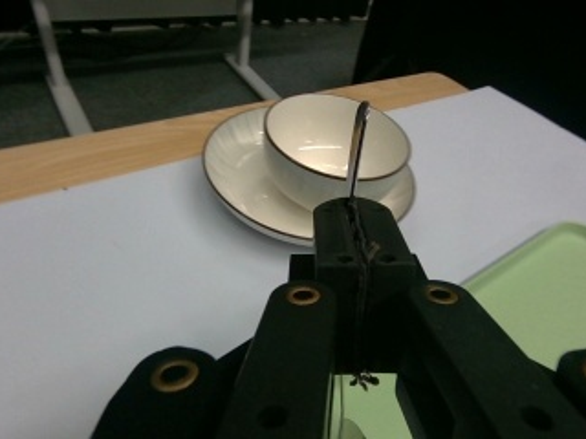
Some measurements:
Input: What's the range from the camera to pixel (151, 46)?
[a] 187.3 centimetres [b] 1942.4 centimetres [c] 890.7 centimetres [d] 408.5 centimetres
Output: a
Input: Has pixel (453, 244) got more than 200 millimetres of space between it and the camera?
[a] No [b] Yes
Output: b
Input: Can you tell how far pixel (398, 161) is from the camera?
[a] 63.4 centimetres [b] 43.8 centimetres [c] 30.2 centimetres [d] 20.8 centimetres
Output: c
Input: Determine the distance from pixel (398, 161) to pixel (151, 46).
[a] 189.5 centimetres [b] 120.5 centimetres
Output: a
